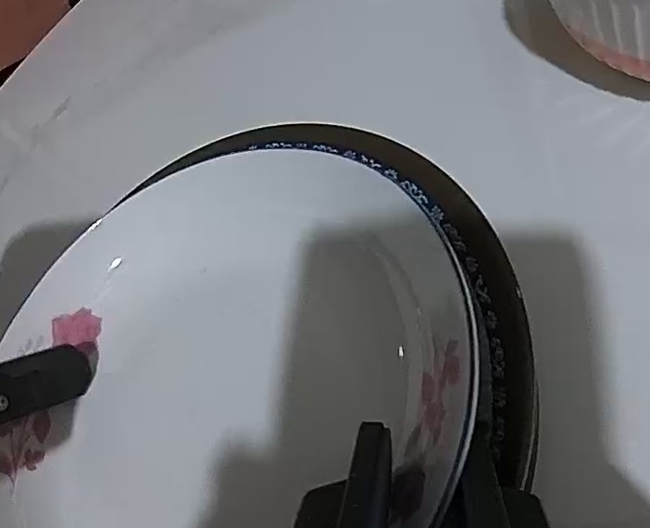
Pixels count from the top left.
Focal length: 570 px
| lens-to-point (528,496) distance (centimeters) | 8.9 |
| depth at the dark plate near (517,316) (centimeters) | 13.3 |
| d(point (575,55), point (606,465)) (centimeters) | 16.1 |
